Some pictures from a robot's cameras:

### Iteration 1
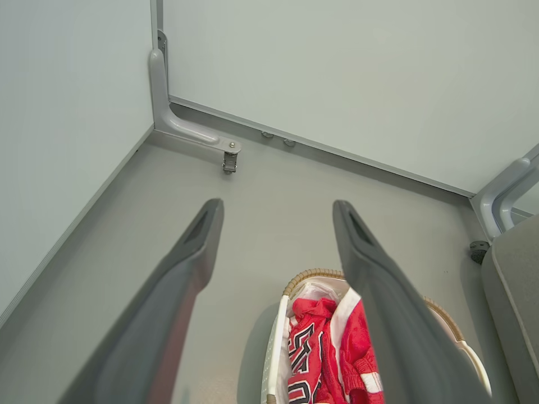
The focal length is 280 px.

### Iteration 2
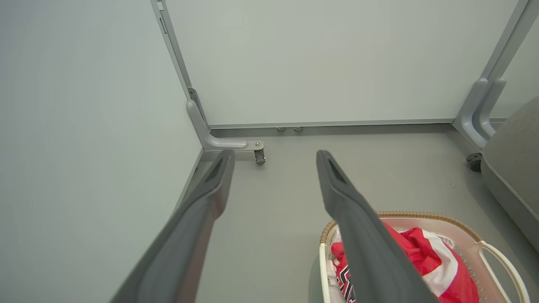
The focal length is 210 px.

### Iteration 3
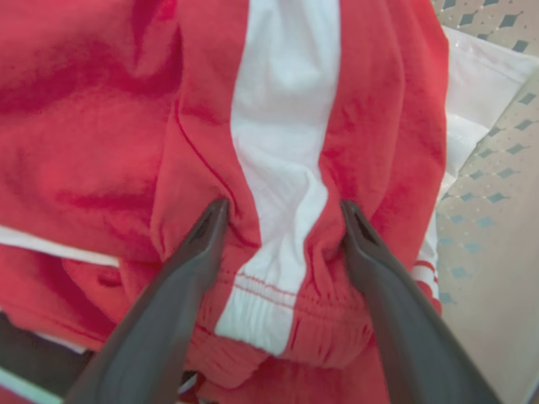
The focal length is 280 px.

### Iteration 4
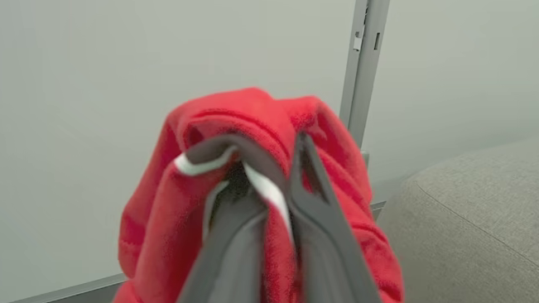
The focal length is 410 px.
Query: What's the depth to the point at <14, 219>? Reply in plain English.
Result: Seen from the camera, the point at <14, 219> lies at a depth of 59.2 cm.
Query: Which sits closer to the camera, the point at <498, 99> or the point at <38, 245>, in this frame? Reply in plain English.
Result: Measured from the camera, the closer of the point at <498, 99> and the point at <38, 245> is the point at <38, 245>.
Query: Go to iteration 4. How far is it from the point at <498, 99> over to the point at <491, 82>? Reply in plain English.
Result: As the crow flies, the point at <498, 99> to the point at <491, 82> is 7.4 cm.
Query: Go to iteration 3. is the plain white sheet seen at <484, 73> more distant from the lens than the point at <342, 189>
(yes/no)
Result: yes
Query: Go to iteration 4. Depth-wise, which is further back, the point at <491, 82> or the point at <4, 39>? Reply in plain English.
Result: Comparing the point at <491, 82> with the point at <4, 39>, the object at greater depth is the point at <491, 82>.
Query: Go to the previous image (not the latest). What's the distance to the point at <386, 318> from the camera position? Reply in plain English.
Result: Relative to the camera, the point at <386, 318> sits at a depth of 6.9 cm.
